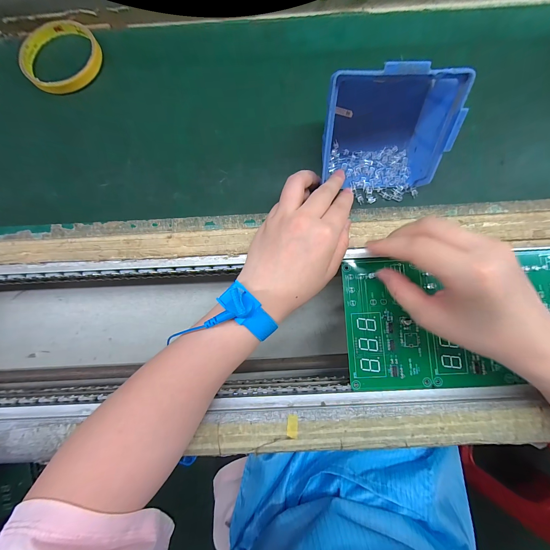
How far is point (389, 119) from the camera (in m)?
0.19
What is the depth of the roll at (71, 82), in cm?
27.3
